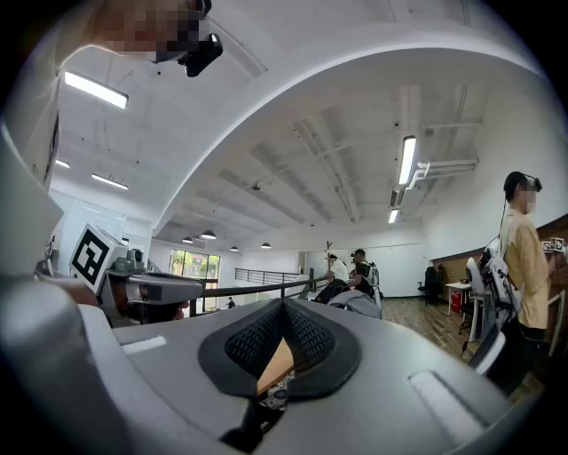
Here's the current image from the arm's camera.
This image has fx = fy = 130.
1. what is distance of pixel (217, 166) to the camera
1.17 m
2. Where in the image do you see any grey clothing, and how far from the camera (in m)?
(357, 304), 0.47 m
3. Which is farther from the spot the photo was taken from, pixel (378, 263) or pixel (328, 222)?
pixel (328, 222)
